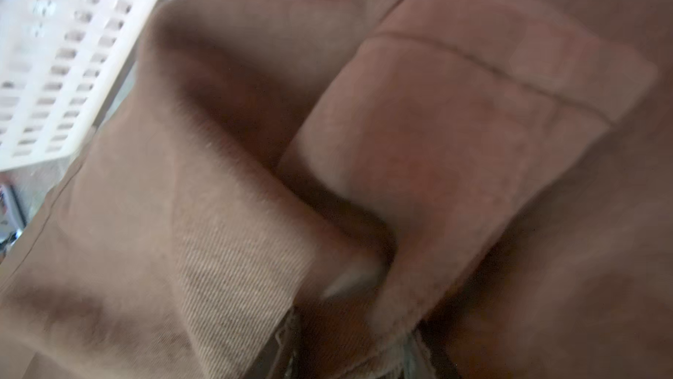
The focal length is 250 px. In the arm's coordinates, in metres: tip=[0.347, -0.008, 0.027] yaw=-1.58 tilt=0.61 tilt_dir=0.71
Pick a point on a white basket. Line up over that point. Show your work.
White basket: at (72, 13)
Going straight down, the gripper lands at: (344, 324)
Gap right in the picture ≈ -0.114 m
Gap up in the picture ≈ 0.119 m
Picture right, in the arm's axes = (cos(yaw), sin(yaw)) = (cos(-1.58), sin(-1.58)) = (-0.009, -1.000)
Picture up, in the arm's axes = (-sin(yaw), cos(yaw)) = (1.000, -0.009)
Move = gap right × picture right + gap up × picture up = -0.114 × (-0.009, -1.000) + 0.119 × (1.000, -0.009) = (0.120, 0.113) m
Target = tip + move = (0.347, -0.008) + (0.120, 0.113) = (0.467, 0.105) m
Length of the move = √(0.120² + 0.113²) = 0.165 m
Lined up already (within 0.02 m)? 0.165 ≥ 0.02, so no
